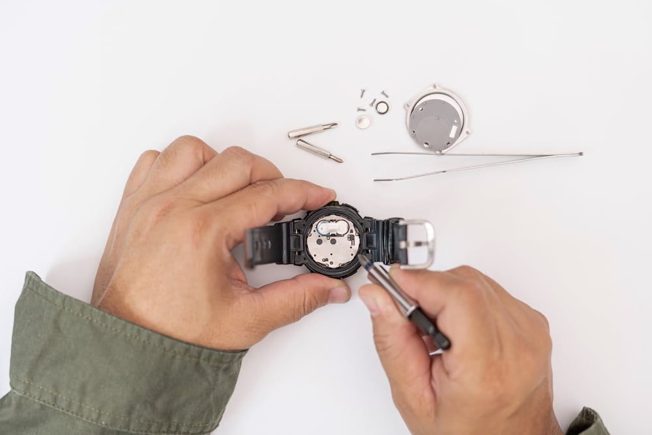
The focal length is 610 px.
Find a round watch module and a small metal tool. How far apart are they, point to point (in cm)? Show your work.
Round watch module: pixel (333, 241), depth ≈ 39.5 cm
Small metal tool: pixel (479, 165), depth ≈ 41.2 cm
Difference in the image plane ≈ 11.1 cm
Depth difference = 41.2 - 39.5 = 1.7 cm
Straight-line distance = √(difference in the image plane² + depth difference²) = √(11.1² + 1.7²) = 11.2 cm
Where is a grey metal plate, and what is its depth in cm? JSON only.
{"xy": [435, 124], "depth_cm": 42.0}
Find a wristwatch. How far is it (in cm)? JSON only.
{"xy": [336, 241], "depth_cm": 39.5}
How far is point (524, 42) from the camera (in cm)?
42.3
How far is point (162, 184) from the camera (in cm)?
39.5
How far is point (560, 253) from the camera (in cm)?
41.4
